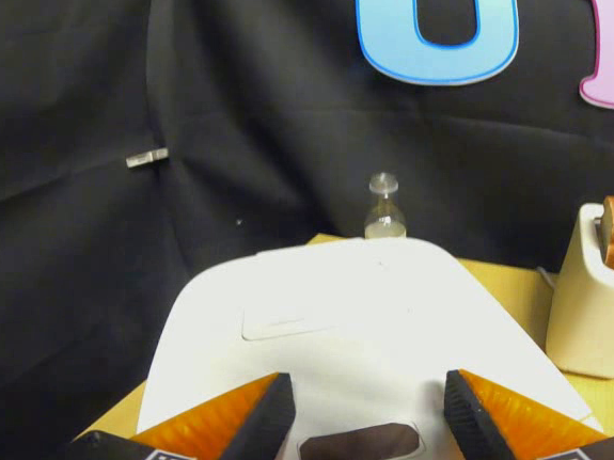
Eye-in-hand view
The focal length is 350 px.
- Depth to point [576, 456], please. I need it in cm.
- 5.1 cm
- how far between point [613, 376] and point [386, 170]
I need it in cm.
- 52.8 cm
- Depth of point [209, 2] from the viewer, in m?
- 0.596 m
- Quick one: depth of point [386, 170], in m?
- 0.604 m
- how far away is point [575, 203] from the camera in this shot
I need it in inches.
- 18.0 in
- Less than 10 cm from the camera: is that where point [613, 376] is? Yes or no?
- no
